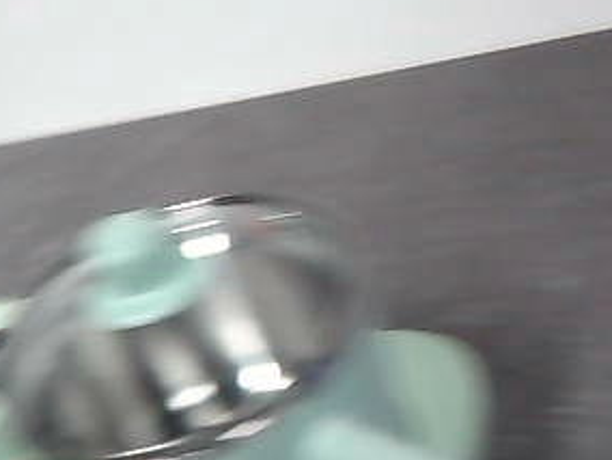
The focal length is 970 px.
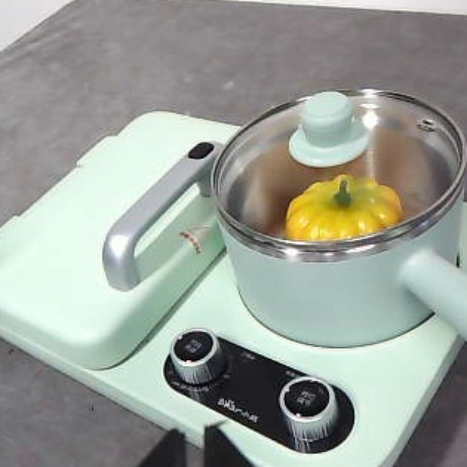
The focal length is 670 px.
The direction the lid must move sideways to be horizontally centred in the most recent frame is left.
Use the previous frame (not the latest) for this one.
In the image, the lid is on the left.
